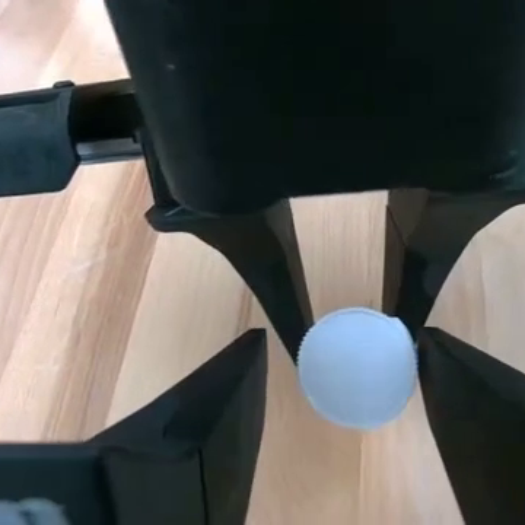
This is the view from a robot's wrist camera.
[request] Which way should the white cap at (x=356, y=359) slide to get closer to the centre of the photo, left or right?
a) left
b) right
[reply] a
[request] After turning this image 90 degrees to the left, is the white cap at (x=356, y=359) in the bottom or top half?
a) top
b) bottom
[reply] a
